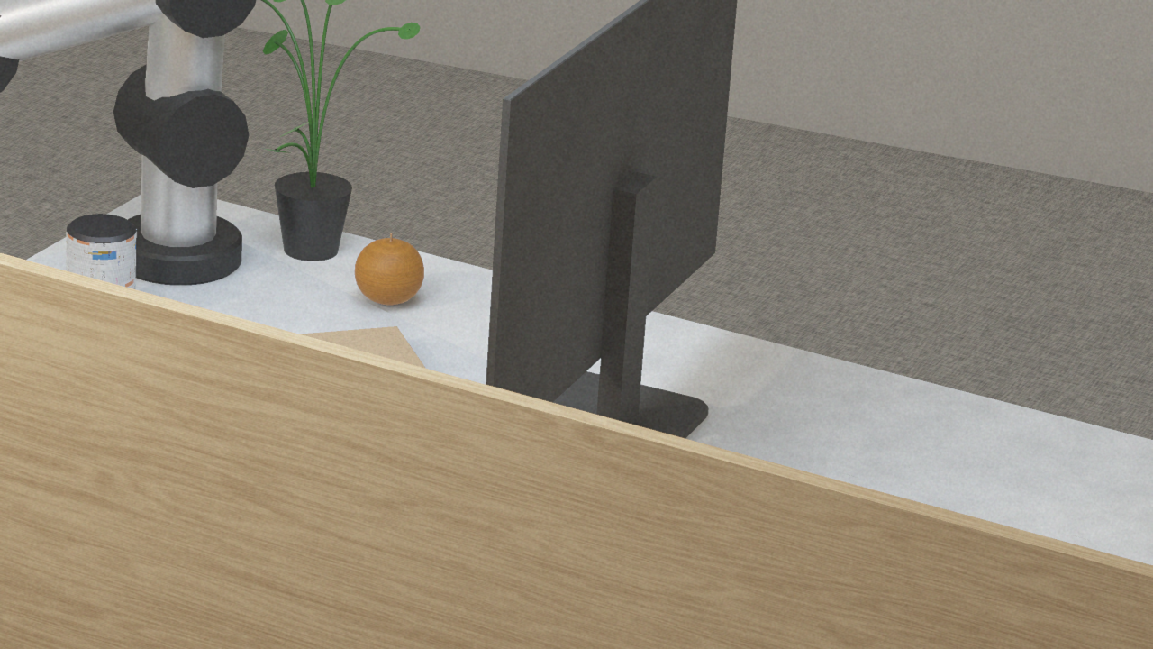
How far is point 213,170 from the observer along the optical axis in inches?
156.16

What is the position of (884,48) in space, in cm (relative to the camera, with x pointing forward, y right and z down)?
(678.2, 57.7, -51.8)

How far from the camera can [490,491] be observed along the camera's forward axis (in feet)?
10.19

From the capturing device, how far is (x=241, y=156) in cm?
397.8

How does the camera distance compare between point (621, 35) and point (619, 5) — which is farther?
point (619, 5)

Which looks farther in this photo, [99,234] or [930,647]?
[99,234]

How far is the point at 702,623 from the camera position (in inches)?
120.25

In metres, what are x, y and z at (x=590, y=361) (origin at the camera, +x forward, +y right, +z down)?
(3.641, 0.014, 0.037)

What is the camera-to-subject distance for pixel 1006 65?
264.34 inches

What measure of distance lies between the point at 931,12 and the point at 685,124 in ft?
9.99

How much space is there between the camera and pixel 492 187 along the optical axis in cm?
652.7

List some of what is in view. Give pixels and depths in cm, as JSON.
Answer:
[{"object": "monitor", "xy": [609, 207], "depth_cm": 359.4}]

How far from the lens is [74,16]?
3897mm

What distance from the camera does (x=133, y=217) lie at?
13.369 feet

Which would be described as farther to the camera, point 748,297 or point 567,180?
point 748,297

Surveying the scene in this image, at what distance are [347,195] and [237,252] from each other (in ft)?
0.46

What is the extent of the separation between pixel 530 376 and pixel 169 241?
66.9cm

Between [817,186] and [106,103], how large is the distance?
1343 mm
